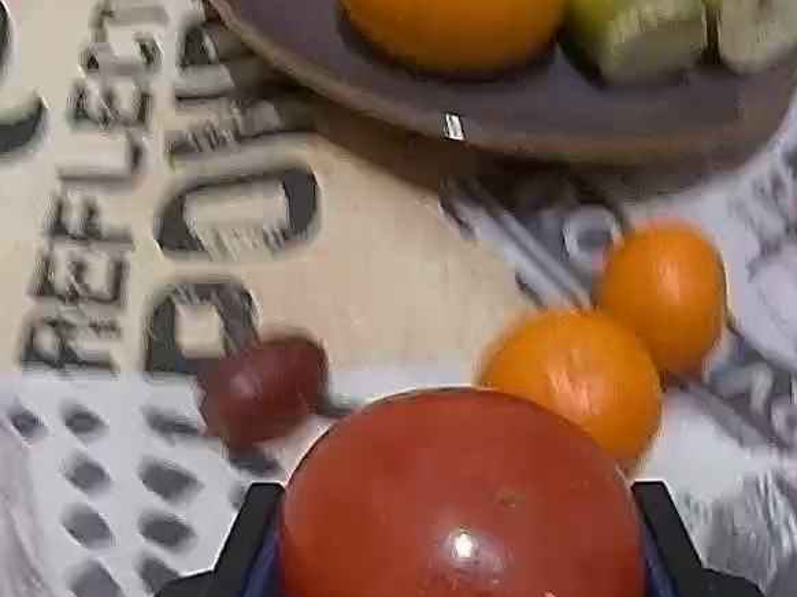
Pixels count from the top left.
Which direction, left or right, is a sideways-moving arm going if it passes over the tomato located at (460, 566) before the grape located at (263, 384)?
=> Left.
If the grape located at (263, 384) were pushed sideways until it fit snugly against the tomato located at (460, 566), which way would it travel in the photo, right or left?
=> Right.
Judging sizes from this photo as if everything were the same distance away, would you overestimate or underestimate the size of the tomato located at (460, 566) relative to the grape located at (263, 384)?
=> Overestimate.
